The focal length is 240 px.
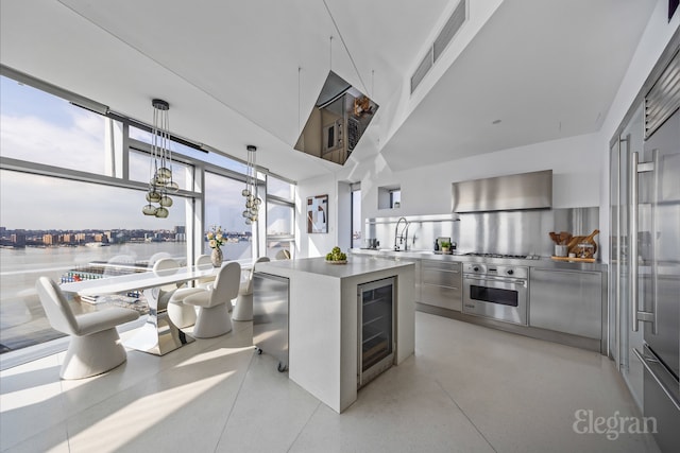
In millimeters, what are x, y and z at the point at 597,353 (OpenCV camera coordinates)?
(2716, 1344, 2561)

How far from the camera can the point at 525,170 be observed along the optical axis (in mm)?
3617

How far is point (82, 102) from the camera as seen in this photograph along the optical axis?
272cm

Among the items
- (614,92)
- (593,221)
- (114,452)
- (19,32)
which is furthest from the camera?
(593,221)

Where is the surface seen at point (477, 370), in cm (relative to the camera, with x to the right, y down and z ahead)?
(125, 131, 221)

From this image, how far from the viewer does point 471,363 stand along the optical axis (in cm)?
235

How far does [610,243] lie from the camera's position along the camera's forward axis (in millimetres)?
2457

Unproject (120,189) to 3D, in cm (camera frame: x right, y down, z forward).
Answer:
(-298, -51, 330)

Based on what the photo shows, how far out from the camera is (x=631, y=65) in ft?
5.80

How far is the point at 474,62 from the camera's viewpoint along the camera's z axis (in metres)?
1.77

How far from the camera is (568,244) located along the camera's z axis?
308 cm

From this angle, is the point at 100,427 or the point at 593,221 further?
the point at 593,221

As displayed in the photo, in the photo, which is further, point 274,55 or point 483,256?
point 483,256

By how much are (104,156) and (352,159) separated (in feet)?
12.4

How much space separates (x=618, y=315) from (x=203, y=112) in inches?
189

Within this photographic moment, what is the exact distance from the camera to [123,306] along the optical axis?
297 centimetres

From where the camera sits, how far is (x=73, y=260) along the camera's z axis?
2.89 m

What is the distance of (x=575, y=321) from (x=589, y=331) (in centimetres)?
13

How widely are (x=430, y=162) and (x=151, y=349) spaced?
4799 mm

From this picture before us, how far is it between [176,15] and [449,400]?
3.42m

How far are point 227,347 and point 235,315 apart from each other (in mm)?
926

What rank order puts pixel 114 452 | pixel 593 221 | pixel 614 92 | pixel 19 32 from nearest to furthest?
pixel 114 452 < pixel 19 32 < pixel 614 92 < pixel 593 221

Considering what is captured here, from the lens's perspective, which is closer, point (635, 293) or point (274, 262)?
point (635, 293)
